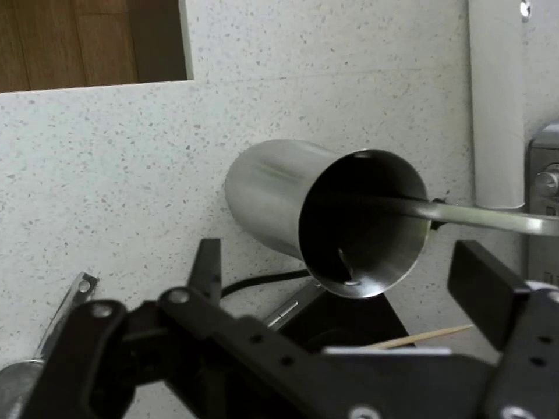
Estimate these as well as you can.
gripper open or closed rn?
It's open, with the fingers spread apart.
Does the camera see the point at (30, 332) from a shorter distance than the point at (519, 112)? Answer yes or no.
yes
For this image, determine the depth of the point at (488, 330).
0.138 m
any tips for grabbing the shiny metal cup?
grip gently, smooth metal may slip
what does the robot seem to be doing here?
handling utensils around a metal cup
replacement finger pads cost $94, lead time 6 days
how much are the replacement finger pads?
The replacement finger pads cost $94.
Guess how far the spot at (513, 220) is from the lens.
0.215 m
